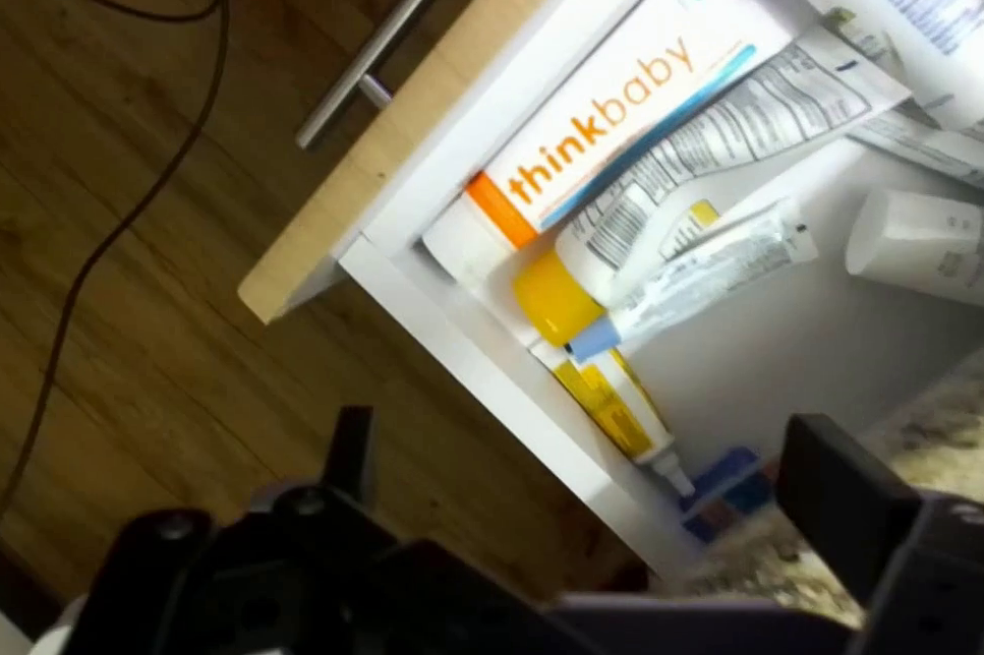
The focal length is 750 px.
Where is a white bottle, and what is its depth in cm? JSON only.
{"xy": [965, 250], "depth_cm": 28.2}
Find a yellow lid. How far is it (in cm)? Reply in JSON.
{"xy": [558, 298], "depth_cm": 31.5}
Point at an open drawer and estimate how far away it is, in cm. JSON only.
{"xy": [531, 441], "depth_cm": 30.6}
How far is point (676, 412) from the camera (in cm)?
34.9
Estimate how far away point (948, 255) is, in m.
0.284
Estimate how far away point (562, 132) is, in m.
0.310
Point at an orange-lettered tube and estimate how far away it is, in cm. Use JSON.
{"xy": [598, 123], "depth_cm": 30.8}
